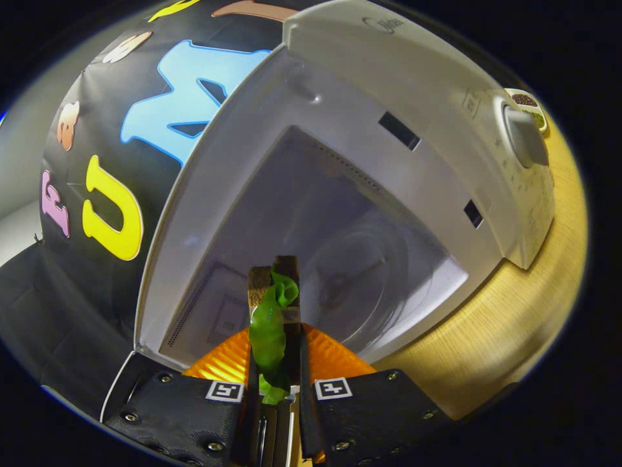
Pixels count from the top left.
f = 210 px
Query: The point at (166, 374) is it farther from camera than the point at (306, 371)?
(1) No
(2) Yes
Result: 1
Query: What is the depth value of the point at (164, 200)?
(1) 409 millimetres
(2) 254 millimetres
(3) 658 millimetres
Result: 1
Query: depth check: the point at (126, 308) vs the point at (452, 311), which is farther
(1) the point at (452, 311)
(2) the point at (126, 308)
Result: 2
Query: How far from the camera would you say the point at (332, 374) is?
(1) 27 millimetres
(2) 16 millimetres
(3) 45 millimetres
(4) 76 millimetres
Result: 4
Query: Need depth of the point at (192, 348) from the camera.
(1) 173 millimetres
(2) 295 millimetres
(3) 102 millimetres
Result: 1
